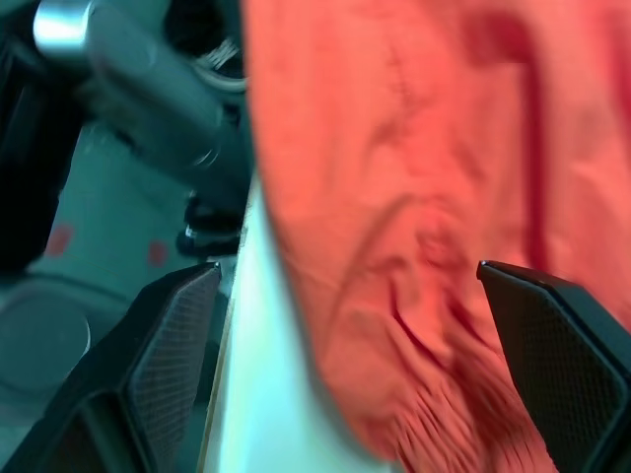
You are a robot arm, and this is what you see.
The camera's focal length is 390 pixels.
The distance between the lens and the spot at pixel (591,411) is 0.064 meters.
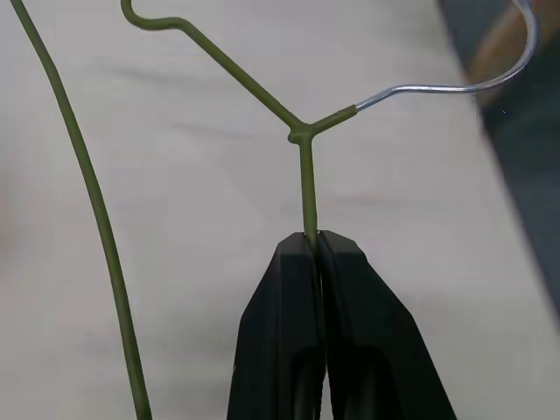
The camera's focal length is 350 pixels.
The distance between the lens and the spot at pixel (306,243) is 0.090 meters.
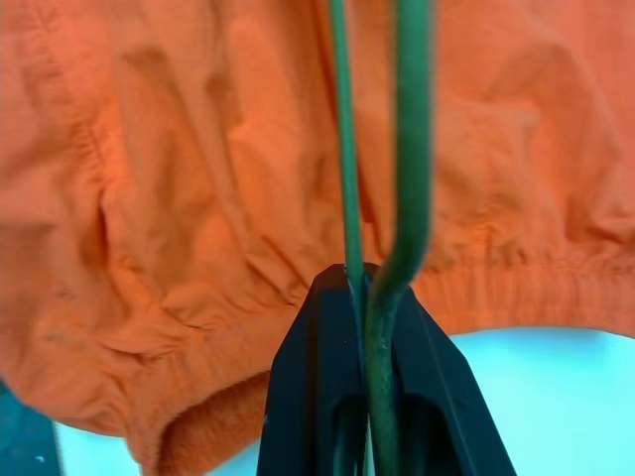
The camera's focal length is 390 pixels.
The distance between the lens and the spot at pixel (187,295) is 0.130 meters.
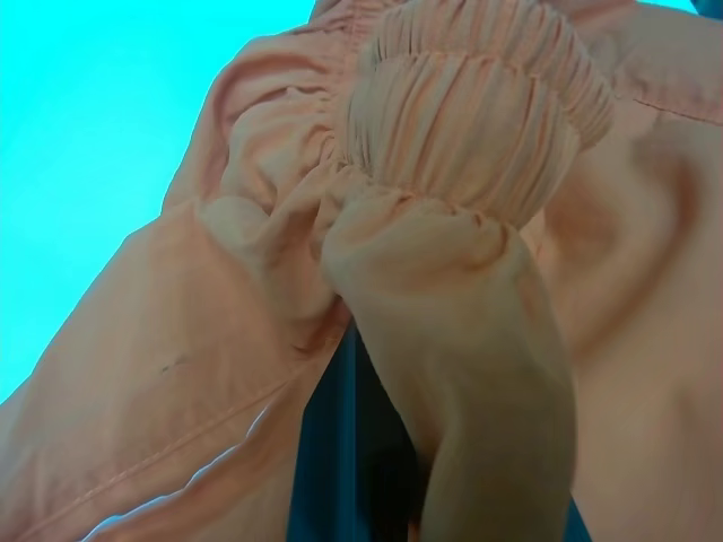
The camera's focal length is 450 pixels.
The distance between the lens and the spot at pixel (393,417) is 0.063 meters.
